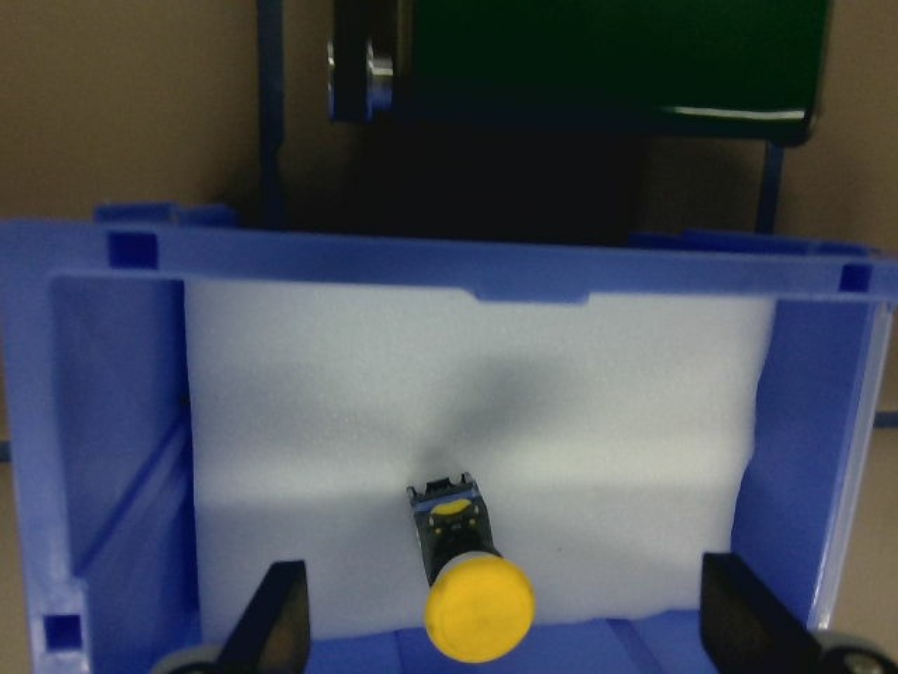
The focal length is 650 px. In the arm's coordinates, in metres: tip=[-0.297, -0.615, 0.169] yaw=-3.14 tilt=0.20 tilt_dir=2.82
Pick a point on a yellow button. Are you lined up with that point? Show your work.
Yellow button: pixel (481, 603)
Where the gripper would land: (422, 416)
Gap right in the image ≈ 0.010 m
Gap up in the image ≈ -0.049 m
Image right, in the arm's axes = (cos(yaw), sin(yaw)) = (cos(-3.14), sin(-3.14)) = (-1.000, -0.002)
Image up, in the arm's axes = (-sin(yaw), cos(yaw)) = (0.002, -1.000)
Move = gap right × image right + gap up × image up = 0.010 × (-1.000, -0.002) + (-0.049) × (0.002, -1.000) = (-0.010, 0.049) m
Target = tip + move = (-0.297, -0.615) + (-0.010, 0.049) = (-0.307, -0.566) m
Distance to move = √((-0.010)² + 0.049²) = 0.050 m
Lined up (within 0.02 m)? 0.050 ≥ 0.02, so no
